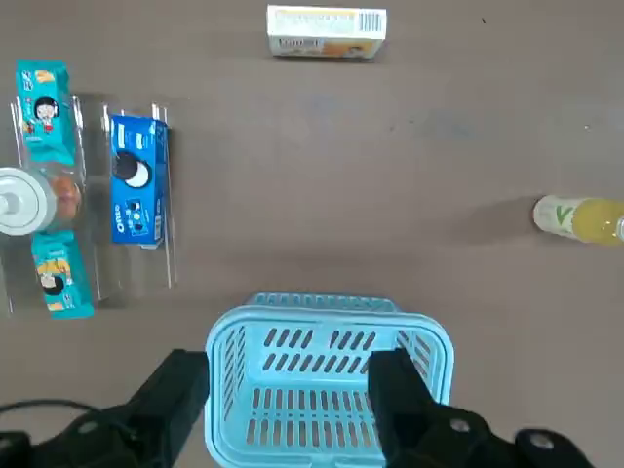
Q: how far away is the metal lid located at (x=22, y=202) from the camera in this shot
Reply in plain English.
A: The camera is separated from the metal lid located at (x=22, y=202) by 43.3 centimeters.
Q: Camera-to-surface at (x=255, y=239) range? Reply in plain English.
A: The surface at (x=255, y=239) appears at a camera distance of 63.1 centimeters.
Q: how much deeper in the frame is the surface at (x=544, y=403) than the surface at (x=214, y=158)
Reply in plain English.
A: Relative to the surface at (x=214, y=158), the surface at (x=544, y=403) is further back by 11.2 centimeters.
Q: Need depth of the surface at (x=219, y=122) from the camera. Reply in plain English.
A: The depth of the surface at (x=219, y=122) is 59.5 centimeters.
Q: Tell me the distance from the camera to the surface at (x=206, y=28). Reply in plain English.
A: Relative to the camera, the surface at (x=206, y=28) sits at a depth of 56.9 centimeters.
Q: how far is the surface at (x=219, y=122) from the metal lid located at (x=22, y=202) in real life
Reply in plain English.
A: The estimated distance from the surface at (x=219, y=122) to the metal lid located at (x=22, y=202) is 28.6 centimeters.
